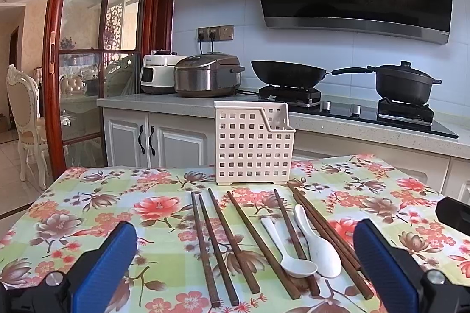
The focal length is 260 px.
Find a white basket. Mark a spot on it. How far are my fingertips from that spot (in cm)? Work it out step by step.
Where the fingertips would meet: pixel (245, 218), depth ≈ 13.1 cm
White basket: pixel (254, 135), depth ≈ 46.1 cm
Forward = object depth - fingertip depth = 46.1 - 13.1 = 33.0 cm
Right of the fingertips ≈ 1.6 cm
Down from the fingertips ≈ -5.9 cm
Distance = √(forward² + right² + down²) = √(33.0² + 1.6² + (-5.9)²) = 33.6 cm
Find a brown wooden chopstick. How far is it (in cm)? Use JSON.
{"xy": [292, 290], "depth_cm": 23.5}
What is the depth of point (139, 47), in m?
1.54
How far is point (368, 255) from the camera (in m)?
0.09
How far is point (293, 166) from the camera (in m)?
0.59
